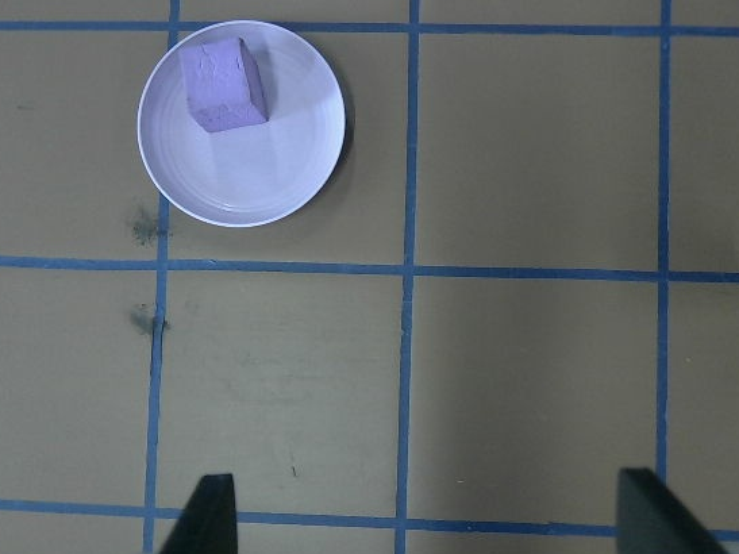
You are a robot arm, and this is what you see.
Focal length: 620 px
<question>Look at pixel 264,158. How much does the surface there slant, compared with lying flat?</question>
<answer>1 deg</answer>
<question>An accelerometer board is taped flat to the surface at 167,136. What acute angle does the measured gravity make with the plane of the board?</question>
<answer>64 deg</answer>
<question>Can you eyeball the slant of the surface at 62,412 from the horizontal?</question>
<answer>0 deg</answer>
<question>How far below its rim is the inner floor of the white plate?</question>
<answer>21 millimetres</answer>
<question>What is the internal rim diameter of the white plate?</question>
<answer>188 millimetres</answer>
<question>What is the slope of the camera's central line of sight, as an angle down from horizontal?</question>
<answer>87 deg</answer>
